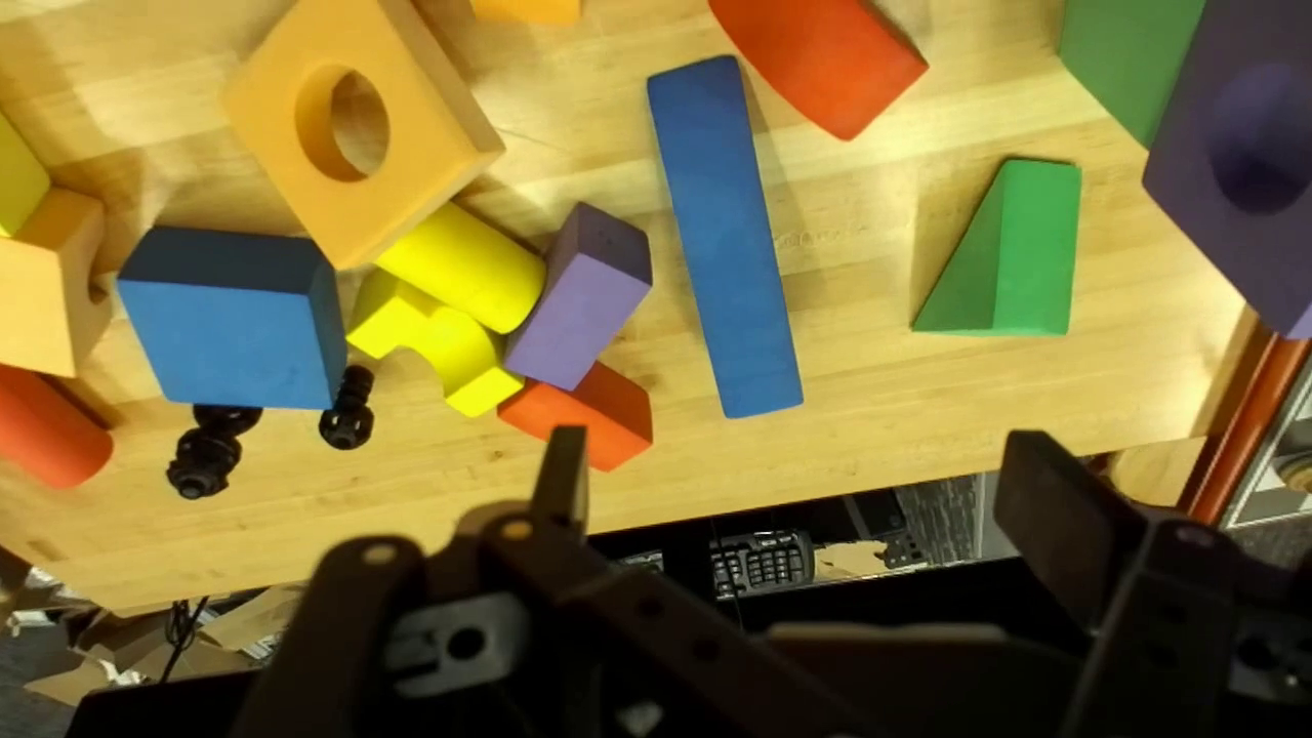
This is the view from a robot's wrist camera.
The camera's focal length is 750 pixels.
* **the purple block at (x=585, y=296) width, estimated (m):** 0.039
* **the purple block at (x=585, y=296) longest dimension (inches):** 3.3
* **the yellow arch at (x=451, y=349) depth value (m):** 0.352
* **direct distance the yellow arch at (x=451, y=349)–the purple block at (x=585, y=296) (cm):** 7.7
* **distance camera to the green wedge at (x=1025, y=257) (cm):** 32.4
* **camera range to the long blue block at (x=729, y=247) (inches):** 12.1
